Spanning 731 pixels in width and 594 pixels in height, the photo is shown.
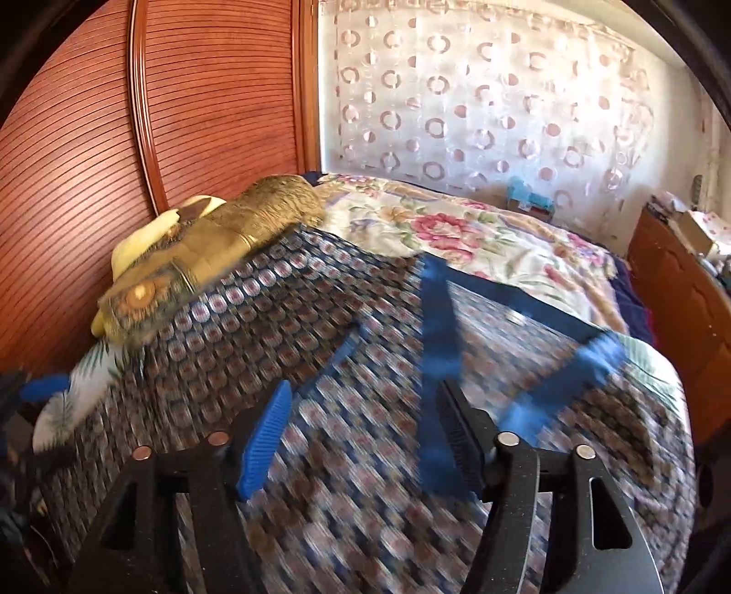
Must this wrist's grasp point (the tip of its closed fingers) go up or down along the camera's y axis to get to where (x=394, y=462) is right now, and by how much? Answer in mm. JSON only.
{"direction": "down", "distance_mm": 30}

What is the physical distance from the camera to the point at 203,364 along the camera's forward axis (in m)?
0.154

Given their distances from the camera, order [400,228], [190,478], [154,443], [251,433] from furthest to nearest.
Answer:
[400,228]
[154,443]
[251,433]
[190,478]

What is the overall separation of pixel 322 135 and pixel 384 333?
1.873m

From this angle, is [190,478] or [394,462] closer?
[190,478]

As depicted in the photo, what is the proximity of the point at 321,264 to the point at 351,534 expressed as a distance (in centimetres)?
19.2

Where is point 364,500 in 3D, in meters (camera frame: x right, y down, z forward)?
(0.002, 0.078, 0.102)

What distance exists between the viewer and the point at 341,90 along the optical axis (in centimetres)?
137.1

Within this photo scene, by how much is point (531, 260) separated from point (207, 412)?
2.839 feet

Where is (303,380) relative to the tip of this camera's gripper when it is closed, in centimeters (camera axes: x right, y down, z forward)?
(-3.2, -0.1, 1.8)

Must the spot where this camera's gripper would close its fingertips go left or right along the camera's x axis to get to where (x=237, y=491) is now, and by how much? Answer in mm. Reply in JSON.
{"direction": "left", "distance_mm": 32}

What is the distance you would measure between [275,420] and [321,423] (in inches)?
1.70

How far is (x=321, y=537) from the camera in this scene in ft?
0.291

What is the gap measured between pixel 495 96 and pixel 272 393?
1.852m

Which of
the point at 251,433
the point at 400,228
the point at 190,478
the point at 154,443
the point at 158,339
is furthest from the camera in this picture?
the point at 400,228

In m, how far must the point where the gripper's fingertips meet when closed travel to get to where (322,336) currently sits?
0.054

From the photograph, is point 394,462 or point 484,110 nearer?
point 394,462

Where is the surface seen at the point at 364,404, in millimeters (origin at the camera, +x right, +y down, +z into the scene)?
(2, 45, 137)

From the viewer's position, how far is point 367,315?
0.184 meters

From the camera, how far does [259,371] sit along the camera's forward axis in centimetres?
15.2

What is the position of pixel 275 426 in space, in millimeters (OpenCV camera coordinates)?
(-29, 39, 90)

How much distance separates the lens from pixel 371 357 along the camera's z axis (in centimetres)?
15.9

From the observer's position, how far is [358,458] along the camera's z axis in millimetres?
117

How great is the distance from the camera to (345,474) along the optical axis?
0.111 metres

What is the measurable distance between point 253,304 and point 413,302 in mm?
112

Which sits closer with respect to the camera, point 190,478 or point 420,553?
point 190,478

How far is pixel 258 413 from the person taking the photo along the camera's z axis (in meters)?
0.085
